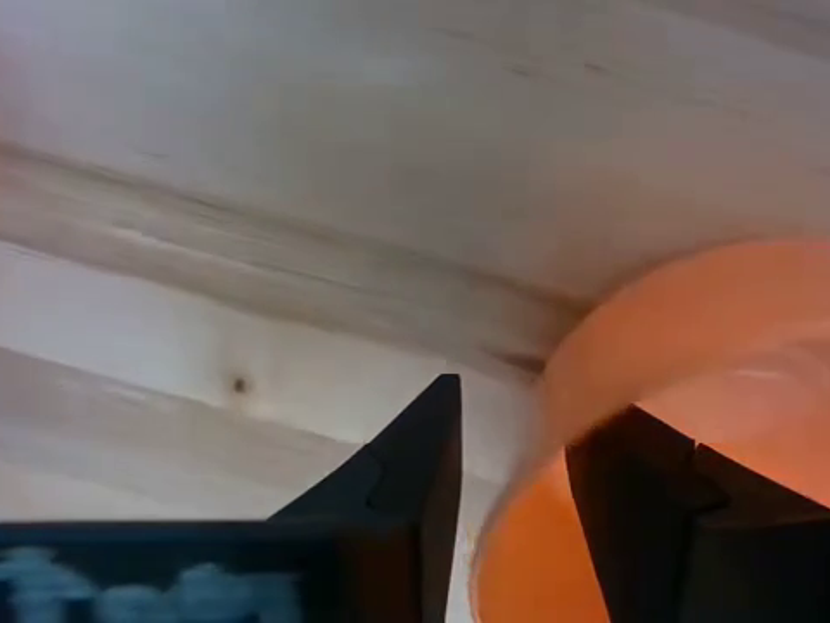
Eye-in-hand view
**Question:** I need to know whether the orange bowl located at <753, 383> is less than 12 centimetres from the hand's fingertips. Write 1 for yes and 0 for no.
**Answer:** 1

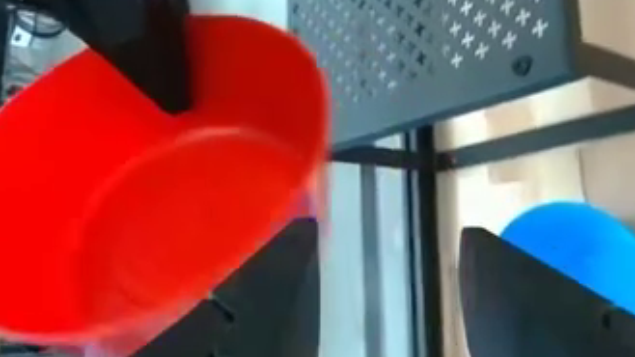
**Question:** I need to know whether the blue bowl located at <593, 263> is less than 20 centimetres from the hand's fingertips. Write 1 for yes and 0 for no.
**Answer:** 0

